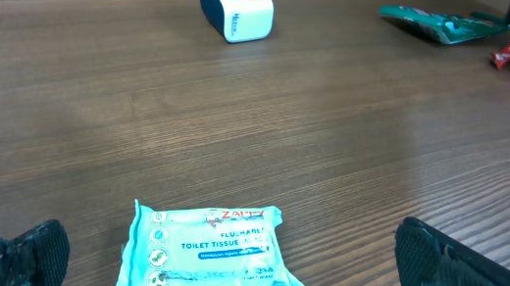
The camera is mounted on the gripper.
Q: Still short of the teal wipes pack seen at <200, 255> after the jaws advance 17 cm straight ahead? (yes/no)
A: No.
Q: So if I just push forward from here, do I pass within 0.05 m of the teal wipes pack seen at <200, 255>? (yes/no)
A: No.
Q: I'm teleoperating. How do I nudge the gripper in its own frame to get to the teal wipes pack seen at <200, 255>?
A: 2.2 cm left, 10.5 cm down, 8.6 cm forward.
